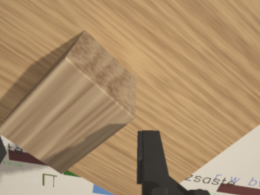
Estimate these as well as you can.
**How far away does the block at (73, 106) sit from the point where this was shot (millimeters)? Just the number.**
136

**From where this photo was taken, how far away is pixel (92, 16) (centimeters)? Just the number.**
16.1

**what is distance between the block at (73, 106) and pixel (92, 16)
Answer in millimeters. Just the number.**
63

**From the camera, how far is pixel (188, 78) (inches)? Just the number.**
7.1

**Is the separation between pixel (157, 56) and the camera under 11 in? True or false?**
True

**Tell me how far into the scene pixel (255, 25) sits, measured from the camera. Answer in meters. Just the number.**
0.160

